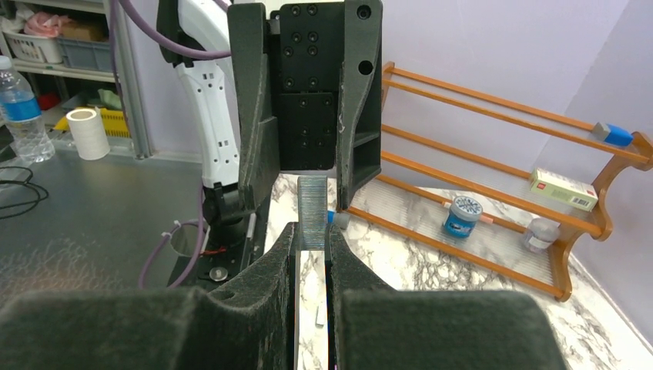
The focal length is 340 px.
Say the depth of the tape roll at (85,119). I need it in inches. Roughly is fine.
The tape roll at (85,119) sits 29 in from the camera.
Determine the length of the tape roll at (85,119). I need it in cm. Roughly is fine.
At its longest, the tape roll at (85,119) measures roughly 12 cm.
